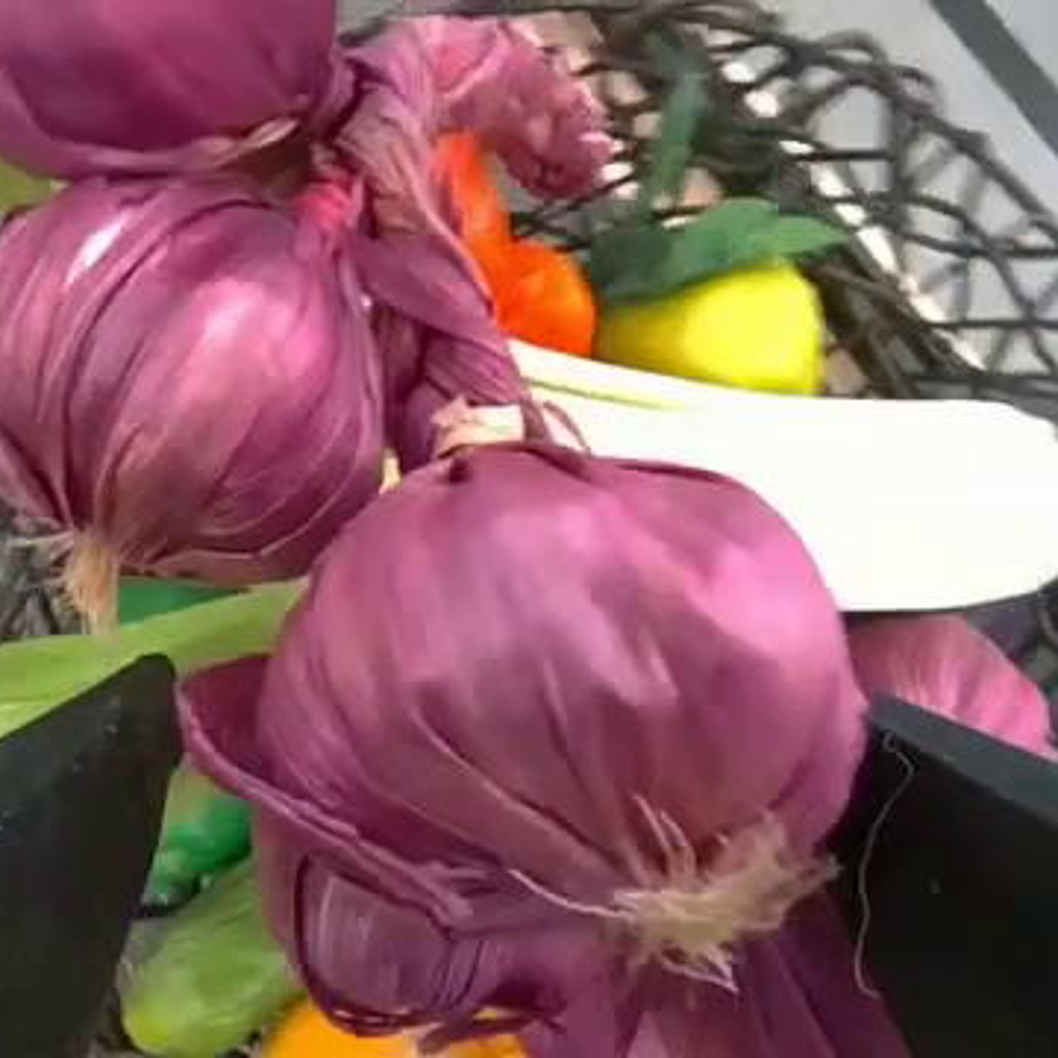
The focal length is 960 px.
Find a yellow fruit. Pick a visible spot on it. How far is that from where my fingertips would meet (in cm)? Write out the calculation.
Where the fingertips would meet: pixel (489, 700), depth ~ 10.9 cm
Yellow fruit: pixel (733, 336), depth ~ 25.6 cm
Ahead = object depth - fingertip depth = 25.6 - 10.9 = 14.7 cm
Right of the fingertips ~ 8.0 cm
Down from the fingertips ~ -7.3 cm
Total distance = sqrt(ahead**2 + right**2 + down**2) = sqrt(14.7**2 + 8.0**2 + (-7.3)**2) = 18.3 cm
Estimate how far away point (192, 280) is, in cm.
9.7
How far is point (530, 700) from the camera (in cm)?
7.9
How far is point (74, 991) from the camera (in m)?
0.080
